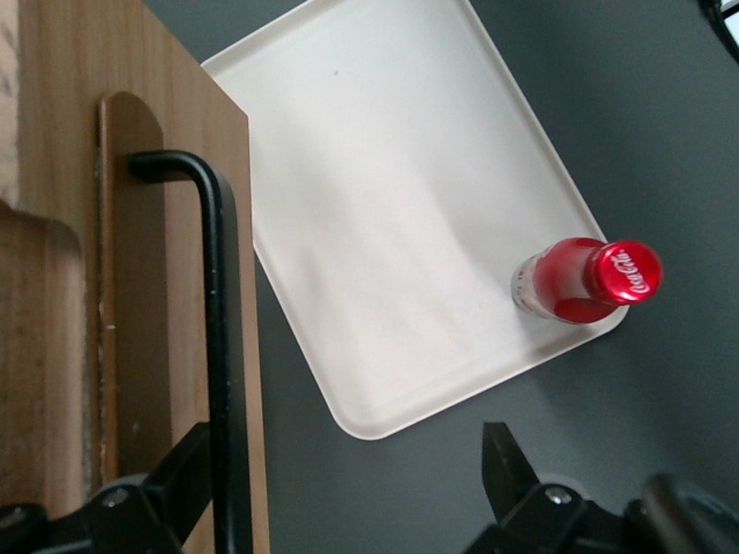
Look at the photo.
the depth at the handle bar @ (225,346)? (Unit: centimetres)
12.9 cm

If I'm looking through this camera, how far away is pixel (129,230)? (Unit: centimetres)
14.3 cm

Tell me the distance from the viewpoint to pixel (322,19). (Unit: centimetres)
41.9 cm

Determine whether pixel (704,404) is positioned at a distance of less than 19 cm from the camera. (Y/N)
N

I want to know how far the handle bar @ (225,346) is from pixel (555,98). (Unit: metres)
0.369 m

